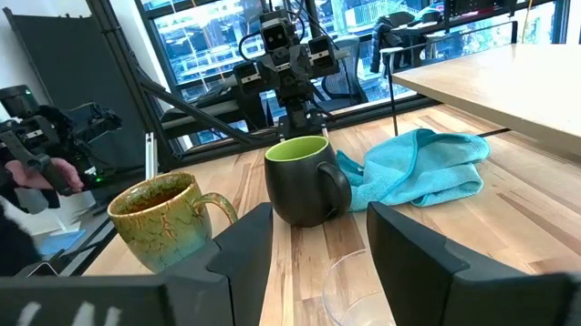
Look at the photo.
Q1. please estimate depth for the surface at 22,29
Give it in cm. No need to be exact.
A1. about 255 cm

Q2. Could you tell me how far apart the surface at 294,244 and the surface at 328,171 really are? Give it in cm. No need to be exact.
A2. about 11 cm

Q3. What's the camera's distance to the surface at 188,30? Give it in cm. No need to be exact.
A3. about 344 cm

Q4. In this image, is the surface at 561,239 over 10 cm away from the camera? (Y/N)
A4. Y

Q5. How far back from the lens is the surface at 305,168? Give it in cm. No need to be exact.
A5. about 35 cm

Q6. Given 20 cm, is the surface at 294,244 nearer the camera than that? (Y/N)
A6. N

